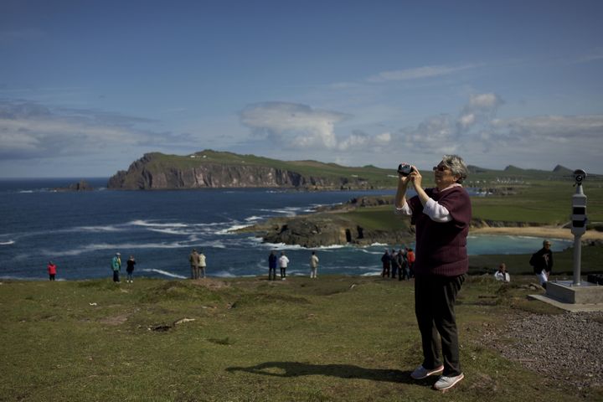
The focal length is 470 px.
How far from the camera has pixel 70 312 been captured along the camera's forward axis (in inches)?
697

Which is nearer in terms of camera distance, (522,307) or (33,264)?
(522,307)

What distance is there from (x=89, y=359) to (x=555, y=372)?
388 inches

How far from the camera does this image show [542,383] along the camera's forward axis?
8.22m

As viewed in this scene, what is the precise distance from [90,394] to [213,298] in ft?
43.9

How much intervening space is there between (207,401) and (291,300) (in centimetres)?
1333

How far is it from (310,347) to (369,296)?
44.0 feet

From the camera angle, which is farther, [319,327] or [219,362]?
[319,327]

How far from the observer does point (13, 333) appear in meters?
13.6

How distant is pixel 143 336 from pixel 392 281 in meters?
22.2

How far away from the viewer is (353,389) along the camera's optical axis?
7809mm

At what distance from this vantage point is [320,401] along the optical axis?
24.2 feet

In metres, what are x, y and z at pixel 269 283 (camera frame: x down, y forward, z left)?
(6.15, 34.84, 2.40)

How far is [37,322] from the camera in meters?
15.6

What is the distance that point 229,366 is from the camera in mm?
9688

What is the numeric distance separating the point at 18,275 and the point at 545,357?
69.6m

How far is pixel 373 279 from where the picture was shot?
36.6 m

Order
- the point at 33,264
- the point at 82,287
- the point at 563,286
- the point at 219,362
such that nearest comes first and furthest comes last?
the point at 219,362
the point at 563,286
the point at 82,287
the point at 33,264

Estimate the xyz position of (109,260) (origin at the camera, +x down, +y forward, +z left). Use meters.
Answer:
(9.44, 73.69, 30.30)

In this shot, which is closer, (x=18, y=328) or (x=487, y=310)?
(x=18, y=328)

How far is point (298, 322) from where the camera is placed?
15.4 m

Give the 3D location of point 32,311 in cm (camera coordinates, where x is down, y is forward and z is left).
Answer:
(427, 1812, 1044)

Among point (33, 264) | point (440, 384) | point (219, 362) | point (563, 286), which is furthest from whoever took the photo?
point (33, 264)
